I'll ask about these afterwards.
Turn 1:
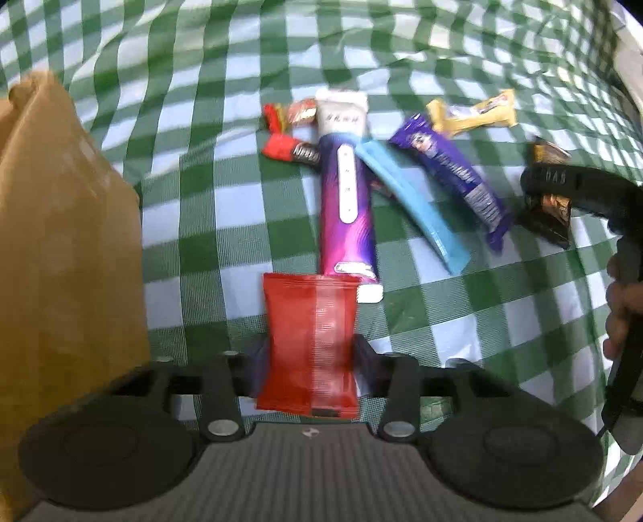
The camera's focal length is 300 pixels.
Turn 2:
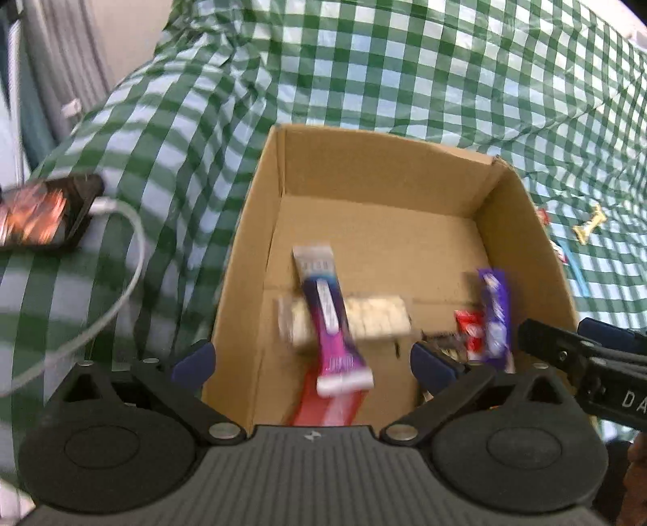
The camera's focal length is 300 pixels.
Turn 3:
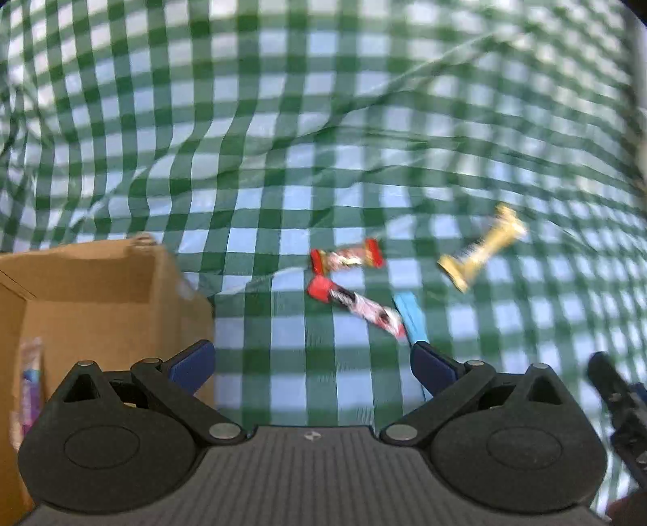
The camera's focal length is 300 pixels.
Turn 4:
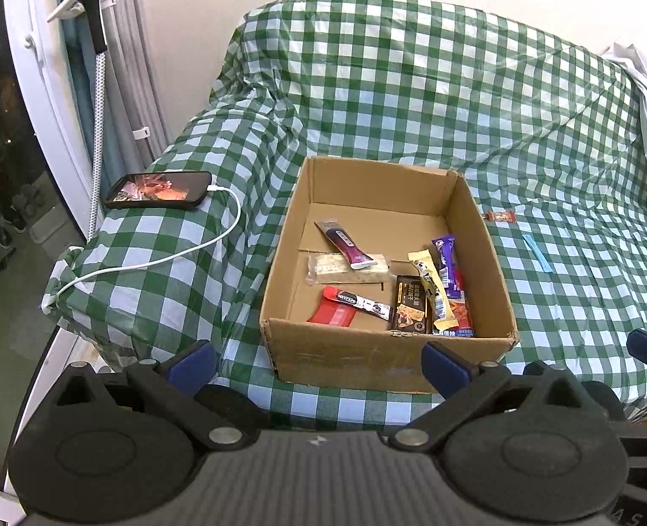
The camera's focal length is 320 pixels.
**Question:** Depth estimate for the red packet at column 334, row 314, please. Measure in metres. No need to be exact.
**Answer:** 0.40 m

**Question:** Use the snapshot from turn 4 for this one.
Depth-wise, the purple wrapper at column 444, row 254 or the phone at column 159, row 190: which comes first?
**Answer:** the phone

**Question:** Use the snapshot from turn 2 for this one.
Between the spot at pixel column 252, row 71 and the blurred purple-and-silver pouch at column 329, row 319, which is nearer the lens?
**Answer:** the blurred purple-and-silver pouch at column 329, row 319

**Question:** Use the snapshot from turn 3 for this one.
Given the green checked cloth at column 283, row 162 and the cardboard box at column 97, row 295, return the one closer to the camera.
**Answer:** the cardboard box

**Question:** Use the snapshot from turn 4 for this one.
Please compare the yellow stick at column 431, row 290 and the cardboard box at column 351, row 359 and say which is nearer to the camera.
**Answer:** the cardboard box

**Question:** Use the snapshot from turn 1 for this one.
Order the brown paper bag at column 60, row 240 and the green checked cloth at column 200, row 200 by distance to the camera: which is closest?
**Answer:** the brown paper bag

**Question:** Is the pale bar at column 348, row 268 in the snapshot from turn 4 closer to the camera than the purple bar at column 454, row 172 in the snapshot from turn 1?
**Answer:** nope

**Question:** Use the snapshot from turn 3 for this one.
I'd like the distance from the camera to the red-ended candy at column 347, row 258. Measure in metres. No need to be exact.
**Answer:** 0.30 m

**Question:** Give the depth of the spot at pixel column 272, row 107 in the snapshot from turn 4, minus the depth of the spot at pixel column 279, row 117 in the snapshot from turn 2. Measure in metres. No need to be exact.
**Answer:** 0.21 m

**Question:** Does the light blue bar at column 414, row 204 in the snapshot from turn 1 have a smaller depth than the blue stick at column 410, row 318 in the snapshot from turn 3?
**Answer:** yep

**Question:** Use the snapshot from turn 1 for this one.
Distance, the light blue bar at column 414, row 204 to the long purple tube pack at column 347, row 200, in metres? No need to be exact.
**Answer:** 0.04 m

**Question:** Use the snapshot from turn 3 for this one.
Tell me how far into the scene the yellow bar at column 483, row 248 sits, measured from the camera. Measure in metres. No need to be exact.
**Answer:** 0.28 m

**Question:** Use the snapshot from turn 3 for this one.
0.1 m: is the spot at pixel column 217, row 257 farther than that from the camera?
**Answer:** yep

